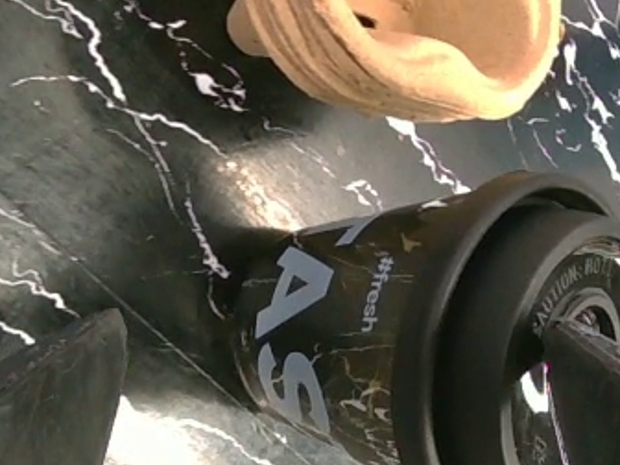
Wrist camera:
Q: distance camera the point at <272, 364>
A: Roughly 0.197 m.
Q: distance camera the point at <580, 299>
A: Roughly 0.156 m.
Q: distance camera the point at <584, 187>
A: Roughly 0.170 m.
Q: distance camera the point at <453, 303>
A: Roughly 0.148 m.
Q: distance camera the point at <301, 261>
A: Roughly 0.197 m.
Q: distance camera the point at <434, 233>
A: Roughly 0.159 m.
